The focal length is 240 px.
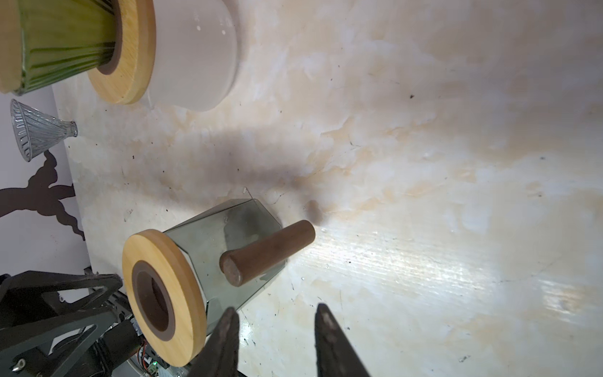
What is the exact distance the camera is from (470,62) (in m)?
0.146

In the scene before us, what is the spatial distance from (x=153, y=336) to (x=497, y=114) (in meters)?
0.275

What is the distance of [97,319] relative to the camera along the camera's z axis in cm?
19.1

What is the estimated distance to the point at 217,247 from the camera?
18.2 centimetres

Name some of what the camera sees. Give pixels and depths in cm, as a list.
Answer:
- green ribbed dripper (62, 34): 11.7 cm
- white cup (197, 49): 18.0 cm

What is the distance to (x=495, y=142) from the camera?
149 millimetres

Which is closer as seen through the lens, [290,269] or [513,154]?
[513,154]

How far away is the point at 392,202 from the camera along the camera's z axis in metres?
0.183

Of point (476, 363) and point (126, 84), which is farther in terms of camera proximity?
point (476, 363)

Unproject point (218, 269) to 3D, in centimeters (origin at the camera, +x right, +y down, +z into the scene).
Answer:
(-6.1, 5.5, 17.3)

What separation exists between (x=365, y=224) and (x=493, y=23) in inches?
5.27

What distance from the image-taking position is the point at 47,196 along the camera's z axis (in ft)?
1.791

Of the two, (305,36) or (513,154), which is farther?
(305,36)

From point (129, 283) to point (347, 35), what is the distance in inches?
9.80

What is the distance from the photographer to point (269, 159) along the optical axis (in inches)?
9.03

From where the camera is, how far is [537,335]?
16.0cm

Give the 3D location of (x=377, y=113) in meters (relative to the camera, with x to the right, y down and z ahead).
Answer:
(0.052, -0.050, 0.175)

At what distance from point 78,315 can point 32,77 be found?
0.566ft
